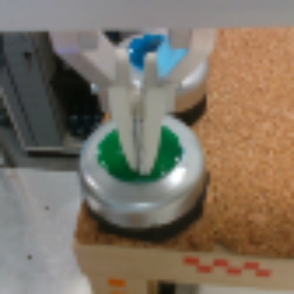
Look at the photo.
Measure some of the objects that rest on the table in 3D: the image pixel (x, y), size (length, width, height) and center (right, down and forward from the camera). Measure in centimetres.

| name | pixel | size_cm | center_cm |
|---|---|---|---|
| round silver metal container | [127, 204] | [6.5, 5.5, 3.8] | [-0.2, 1.9, 20.1] |

